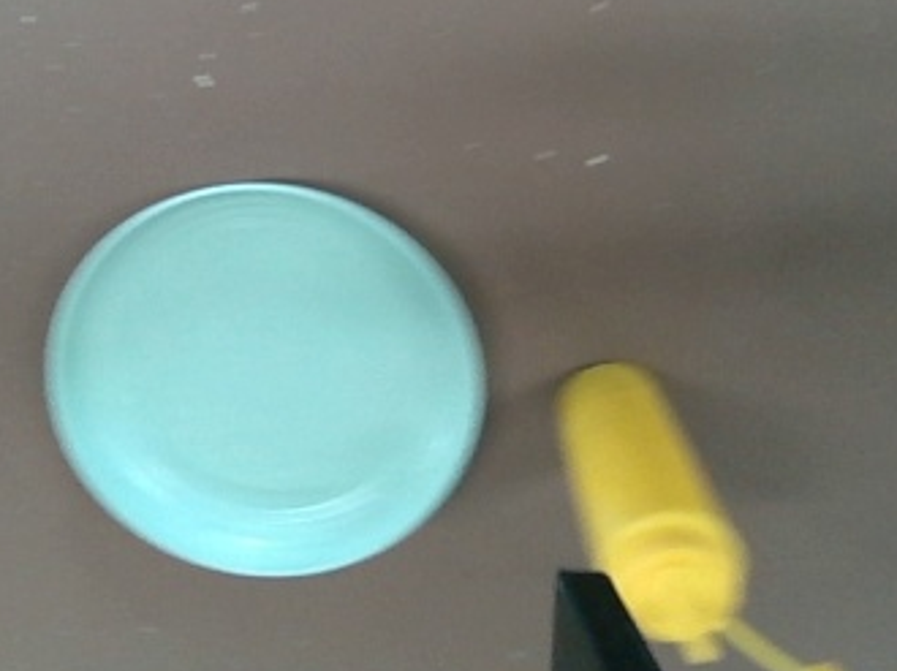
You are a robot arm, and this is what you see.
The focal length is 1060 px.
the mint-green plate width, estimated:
20 cm
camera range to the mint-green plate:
50 cm
